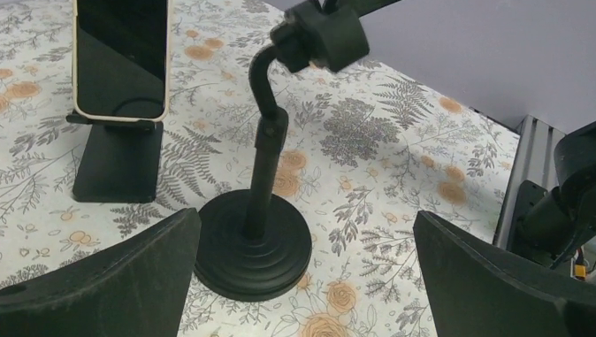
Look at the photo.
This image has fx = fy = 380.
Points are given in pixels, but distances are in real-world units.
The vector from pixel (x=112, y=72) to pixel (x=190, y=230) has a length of 24.4 cm.
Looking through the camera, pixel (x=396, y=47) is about 73.4 cm away.
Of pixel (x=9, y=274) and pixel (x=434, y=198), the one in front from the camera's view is pixel (x=9, y=274).
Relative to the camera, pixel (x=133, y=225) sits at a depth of 34.4 cm.
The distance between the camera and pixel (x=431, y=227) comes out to 12.8 cm.
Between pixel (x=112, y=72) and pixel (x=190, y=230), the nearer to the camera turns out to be pixel (x=190, y=230).
